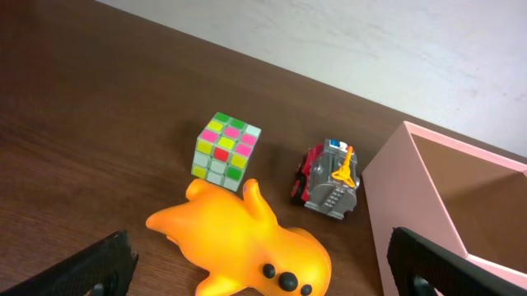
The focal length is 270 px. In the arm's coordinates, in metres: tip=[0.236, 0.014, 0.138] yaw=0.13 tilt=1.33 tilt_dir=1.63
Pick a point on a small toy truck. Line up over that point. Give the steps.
Small toy truck: at (326, 180)
Where the gripper would land: below the picture
Error right in the picture ≈ 0.091 m
Error up in the picture ≈ 0.129 m
Picture right, in the arm's axes = (cos(yaw), sin(yaw)) = (cos(0.13), sin(0.13)) = (0.992, 0.130)
Picture up, in the arm's axes = (-sin(yaw), cos(yaw)) = (-0.130, 0.992)
Move = error right × picture right + error up × picture up = 0.091 × (0.992, 0.130) + 0.129 × (-0.130, 0.992) = (0.074, 0.140) m
New position = tip + move = (0.236, 0.014) + (0.074, 0.140) = (0.310, 0.154) m
Length of the move = √(0.074² + 0.140²) = 0.158 m
Lined up before moving (within 0.02 m)? 0.158 ≥ 0.02, so no
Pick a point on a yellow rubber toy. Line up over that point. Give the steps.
Yellow rubber toy: at (262, 256)
Where the gripper would land: below the picture
Error right in the picture ≈ 0.029 m
Error up in the picture ≈ 0.047 m
Picture right, in the arm's axes = (cos(yaw), sin(yaw)) = (cos(0.13), sin(0.13)) = (0.992, 0.130)
Picture up, in the arm's axes = (-sin(yaw), cos(yaw)) = (-0.130, 0.992)
Move = error right × picture right + error up × picture up = 0.029 × (0.992, 0.130) + 0.047 × (-0.130, 0.992) = (0.023, 0.050) m
New position = tip + move = (0.236, 0.014) + (0.023, 0.050) = (0.259, 0.064) m
Length of the move = √(0.023² + 0.050²) = 0.055 m
Lined up before moving (within 0.02 m)? 0.055 ≥ 0.02, so no
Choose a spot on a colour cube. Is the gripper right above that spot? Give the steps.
Colour cube: at (227, 139)
Where the gripper would land: below the picture
Error right in the picture ≈ -0.010 m
Error up in the picture ≈ 0.167 m
Picture right, in the arm's axes = (cos(yaw), sin(yaw)) = (cos(0.13), sin(0.13)) = (0.992, 0.130)
Picture up, in the arm's axes = (-sin(yaw), cos(yaw)) = (-0.130, 0.992)
Move = error right × picture right + error up × picture up = -0.010 × (0.992, 0.130) + 0.167 × (-0.130, 0.992) = (-0.032, 0.164) m
New position = tip + move = (0.236, 0.014) + (-0.032, 0.164) = (0.204, 0.178) m
Length of the move = √((-0.032)² + 0.164²) = 0.167 m
Lined up (within 0.02 m)? 0.167 ≥ 0.02, so no
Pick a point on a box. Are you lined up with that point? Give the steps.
Box: at (445, 187)
Where the gripper would land: below the picture
Error right in the picture ≈ 0.311 m
Error up in the picture ≈ 0.206 m
Picture right, in the arm's axes = (cos(yaw), sin(yaw)) = (cos(0.13), sin(0.13)) = (0.992, 0.130)
Picture up, in the arm's axes = (-sin(yaw), cos(yaw)) = (-0.130, 0.992)
Move = error right × picture right + error up × picture up = 0.311 × (0.992, 0.130) + 0.206 × (-0.130, 0.992) = (0.282, 0.245) m
New position = tip + move = (0.236, 0.014) + (0.282, 0.245) = (0.518, 0.259) m
Length of the move = √(0.282² + 0.245²) = 0.374 m
Lined up (within 0.02 m)? 0.374 ≥ 0.02, so no
